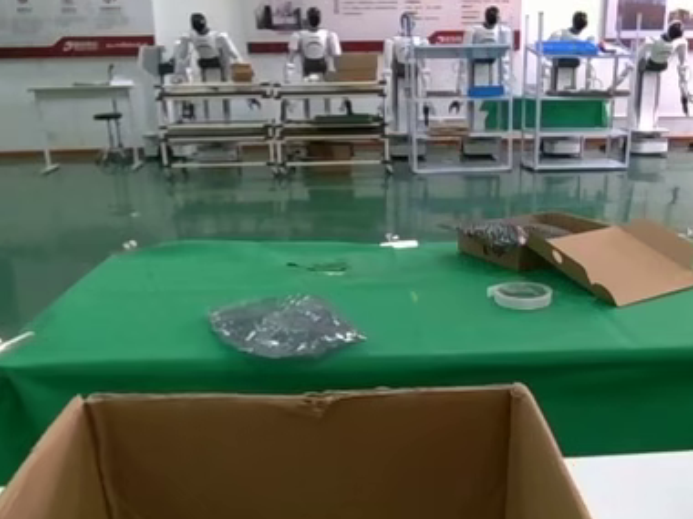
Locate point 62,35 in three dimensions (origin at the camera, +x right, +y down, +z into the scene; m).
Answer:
(-2.753, -2.172, 7.319)

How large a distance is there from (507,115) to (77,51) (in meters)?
4.246

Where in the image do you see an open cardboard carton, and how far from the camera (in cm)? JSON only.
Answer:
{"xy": [619, 257], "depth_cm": 115.7}

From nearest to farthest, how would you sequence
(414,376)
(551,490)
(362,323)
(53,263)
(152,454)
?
(551,490) < (152,454) < (414,376) < (362,323) < (53,263)

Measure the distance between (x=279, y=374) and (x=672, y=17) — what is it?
763.6 cm

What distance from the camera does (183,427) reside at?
39.1 centimetres

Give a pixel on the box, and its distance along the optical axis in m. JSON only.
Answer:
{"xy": [307, 501], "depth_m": 0.401}

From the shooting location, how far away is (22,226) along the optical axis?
5.233m

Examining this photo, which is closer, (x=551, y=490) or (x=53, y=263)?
(x=551, y=490)

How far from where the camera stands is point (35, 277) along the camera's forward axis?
413.3cm

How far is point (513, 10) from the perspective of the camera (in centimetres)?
745.6

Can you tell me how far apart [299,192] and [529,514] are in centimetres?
577.4

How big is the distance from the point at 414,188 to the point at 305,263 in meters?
4.909

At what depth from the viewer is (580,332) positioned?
0.933 metres

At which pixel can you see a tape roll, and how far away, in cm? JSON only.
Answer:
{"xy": [518, 295], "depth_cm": 108.0}

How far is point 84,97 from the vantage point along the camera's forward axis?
743.8 centimetres

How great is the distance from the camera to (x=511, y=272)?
1.207m

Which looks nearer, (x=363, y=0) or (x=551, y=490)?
(x=551, y=490)

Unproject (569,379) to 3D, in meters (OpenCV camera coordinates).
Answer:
(0.281, 0.151, 0.876)

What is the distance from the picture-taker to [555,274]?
3.841ft
